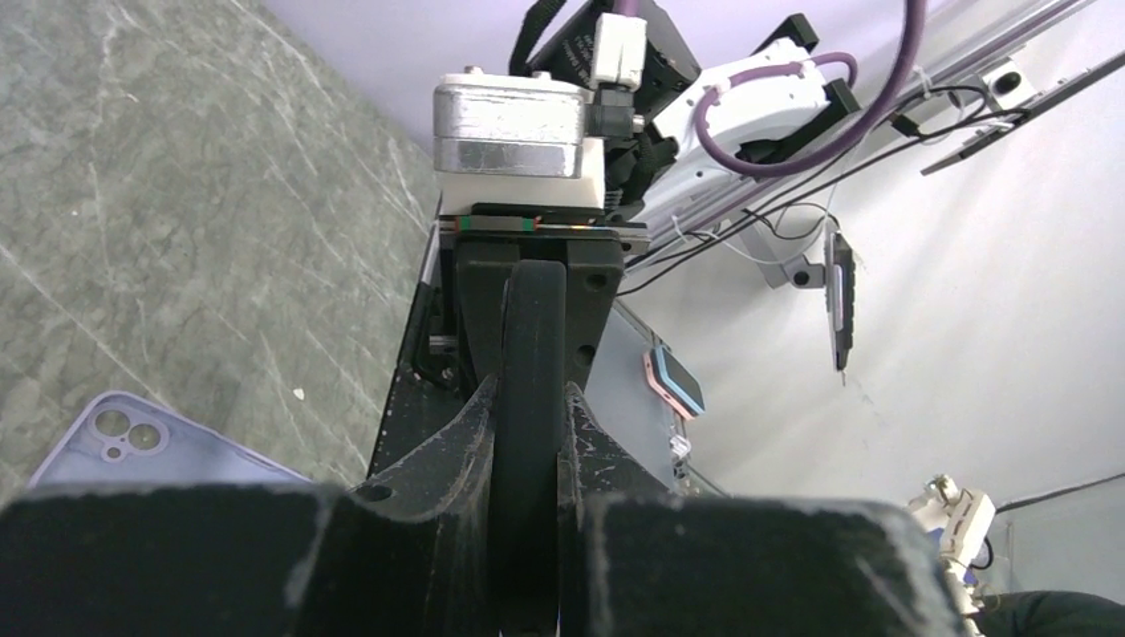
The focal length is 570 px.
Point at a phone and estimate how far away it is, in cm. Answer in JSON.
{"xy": [673, 384], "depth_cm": 97.7}
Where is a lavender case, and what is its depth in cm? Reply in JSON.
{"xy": [130, 443], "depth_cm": 32.5}
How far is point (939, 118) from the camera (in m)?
0.723
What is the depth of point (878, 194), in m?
1.008
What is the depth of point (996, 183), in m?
1.005
